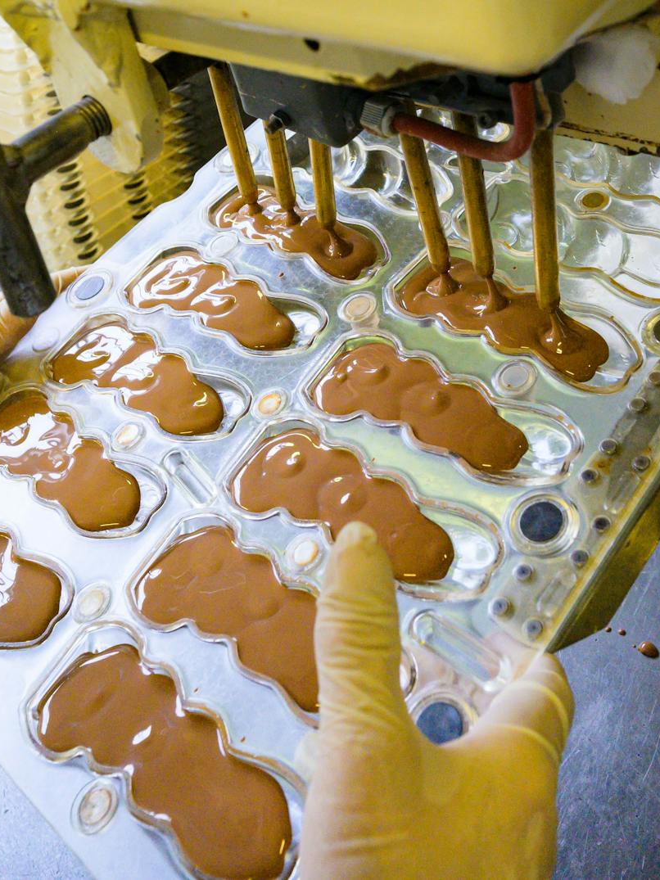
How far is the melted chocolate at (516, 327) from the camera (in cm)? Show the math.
Opposite edges: (412, 275), (608, 359)
Physical size ≈ 10.9 cm
Size in the image = √((608 − 412)² + (359 − 275)²) = 213 px
Focal length ≈ 930 px
Distance = focal length × physical size ÷ size in the image = 930 × 10.9 ÷ 213 = 47.6 cm
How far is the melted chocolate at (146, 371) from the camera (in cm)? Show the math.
Opposite edges: (61, 350), (221, 423)
Physical size ≈ 9.6 cm
Size in the image = √((221 − 61)² + (423 − 350)²) = 176 px
Distance = focal length × physical size ÷ size in the image = 930 × 9.6 ÷ 176 = 50.7 cm
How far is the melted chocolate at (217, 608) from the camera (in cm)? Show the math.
Opposite edges: (139, 582), (317, 685)
Physical size ≈ 9.3 cm
Size in the image = √((317 − 139)² + (685 − 582)²) = 206 px
Distance = focal length × physical size ÷ size in the image = 930 × 9.3 ÷ 206 = 42.0 cm
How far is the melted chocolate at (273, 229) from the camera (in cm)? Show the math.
Opposite edges: (224, 197), (377, 264)
Physical size ≈ 9.7 cm
Size in the image = √((377 − 224)² + (264 − 197)²) = 167 px
Distance = focal length × physical size ÷ size in the image = 930 × 9.7 ÷ 167 = 54.0 cm
